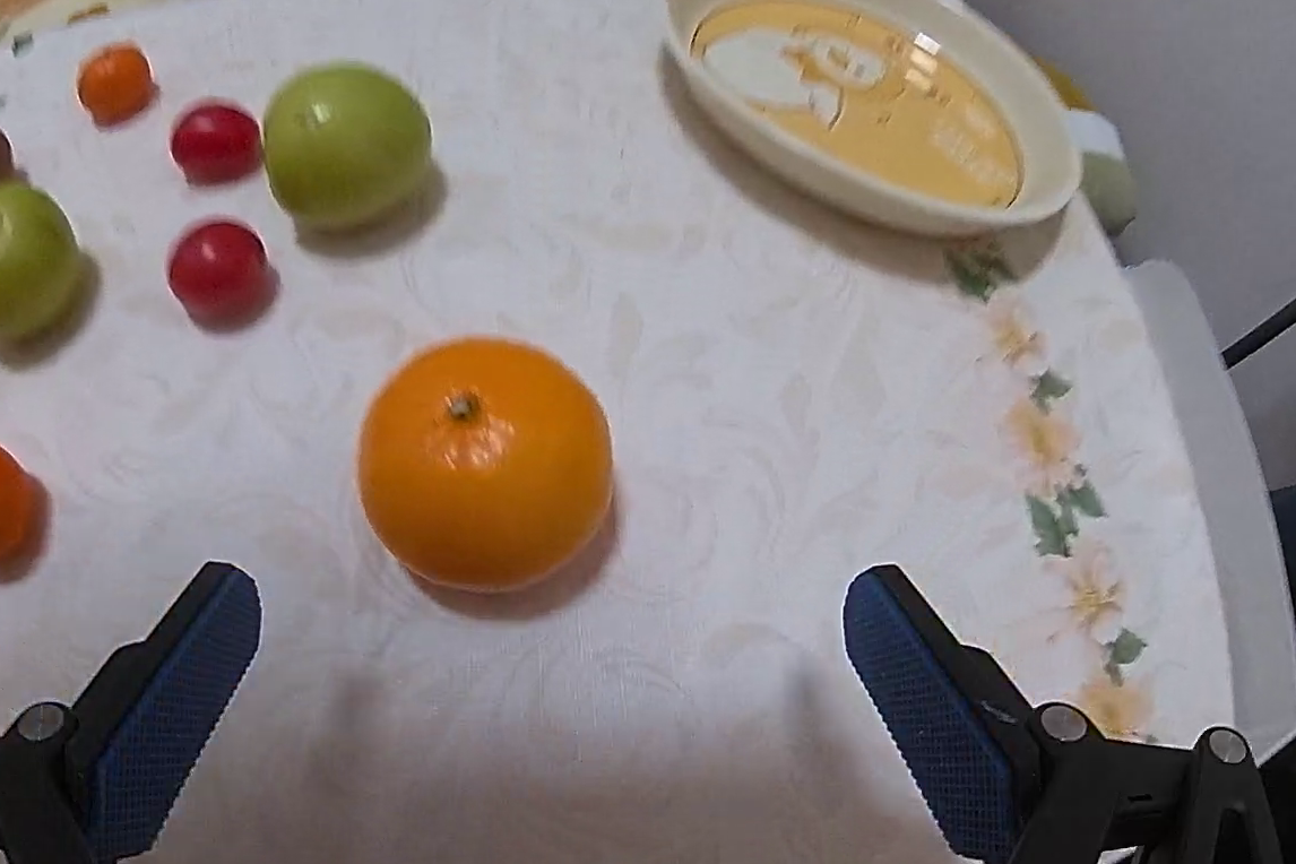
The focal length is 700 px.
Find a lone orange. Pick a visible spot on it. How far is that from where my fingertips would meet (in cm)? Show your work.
Where the fingertips would meet: pixel (553, 568), depth ≈ 12.9 cm
Lone orange: pixel (485, 459), depth ≈ 13.7 cm
Forward = object depth − fingertip depth = 13.7 − 12.9 = 0.8 cm
Right of the fingertips ≈ -1.3 cm
Down from the fingertips ≈ -2.0 cm
Distance = √(forward² + right² + down²) = √(0.8² + (-1.3)² + (-2.0)²) = 2.5 cm
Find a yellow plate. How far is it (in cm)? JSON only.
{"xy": [1045, 193], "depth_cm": 21.7}
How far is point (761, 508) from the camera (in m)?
0.181
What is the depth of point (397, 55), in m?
0.278
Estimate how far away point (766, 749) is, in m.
0.147
